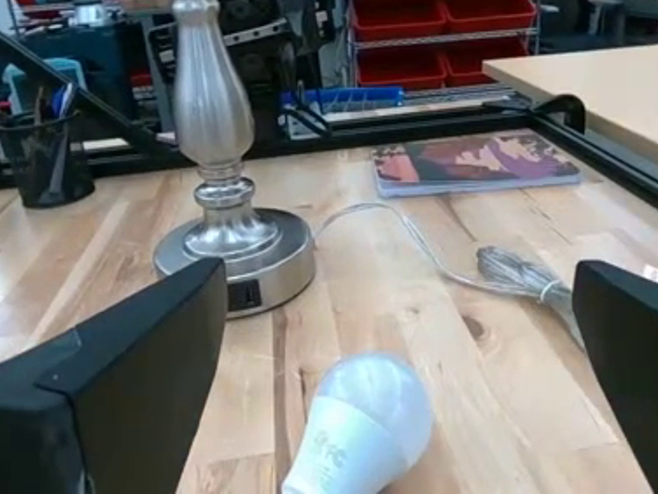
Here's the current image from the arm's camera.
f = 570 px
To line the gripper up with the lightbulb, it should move zero centimetres left and thirteen centimetres down.
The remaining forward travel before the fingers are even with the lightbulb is nine centimetres.
